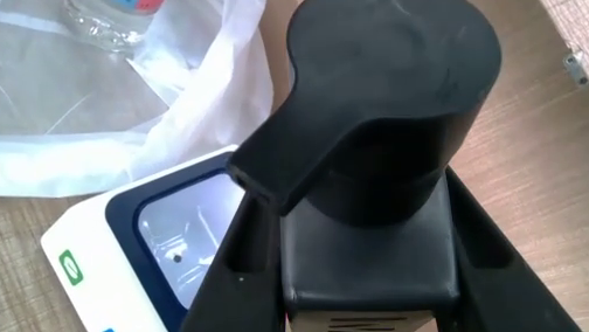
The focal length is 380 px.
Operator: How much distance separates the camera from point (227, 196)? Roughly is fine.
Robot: 9 inches
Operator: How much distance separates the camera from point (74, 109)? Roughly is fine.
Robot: 10 inches
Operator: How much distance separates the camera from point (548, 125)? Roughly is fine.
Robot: 12 inches
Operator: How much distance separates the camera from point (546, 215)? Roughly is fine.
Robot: 12 inches
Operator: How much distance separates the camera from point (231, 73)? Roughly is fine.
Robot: 11 inches
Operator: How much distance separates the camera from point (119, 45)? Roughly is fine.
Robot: 12 inches
